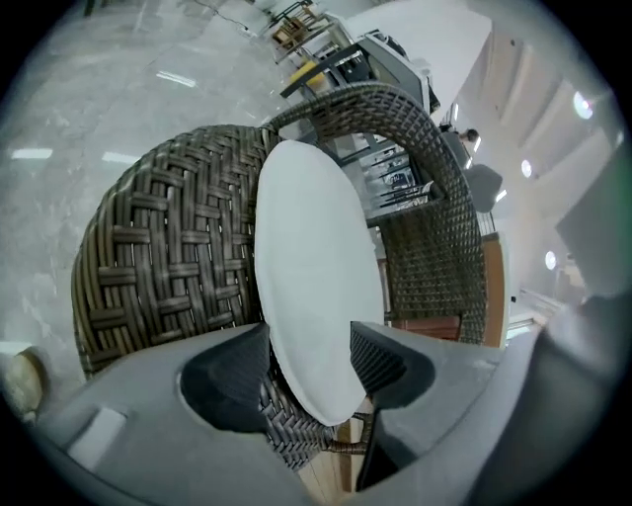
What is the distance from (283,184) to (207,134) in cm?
7.2

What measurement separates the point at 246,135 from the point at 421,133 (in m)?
0.281

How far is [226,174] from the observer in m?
0.087

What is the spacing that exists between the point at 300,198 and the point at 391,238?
27.4 cm

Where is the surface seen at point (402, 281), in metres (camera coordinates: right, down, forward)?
(0.211, 0.070, 0.321)

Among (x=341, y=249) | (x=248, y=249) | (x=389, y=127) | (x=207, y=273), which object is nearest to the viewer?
(x=207, y=273)

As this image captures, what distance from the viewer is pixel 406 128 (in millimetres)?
182

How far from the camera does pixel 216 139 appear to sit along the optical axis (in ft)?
0.266

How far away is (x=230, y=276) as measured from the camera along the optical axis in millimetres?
83

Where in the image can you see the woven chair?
(168, 267)

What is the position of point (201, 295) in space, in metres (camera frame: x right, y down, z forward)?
(-0.060, 0.024, 0.068)

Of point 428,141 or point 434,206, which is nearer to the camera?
point 428,141

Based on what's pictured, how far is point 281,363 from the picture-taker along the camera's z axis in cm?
9.3

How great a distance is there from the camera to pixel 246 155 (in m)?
0.102

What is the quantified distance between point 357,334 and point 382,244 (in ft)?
0.979

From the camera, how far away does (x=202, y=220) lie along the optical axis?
74 mm

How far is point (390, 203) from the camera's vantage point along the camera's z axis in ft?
3.644

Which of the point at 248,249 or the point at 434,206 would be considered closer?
the point at 248,249
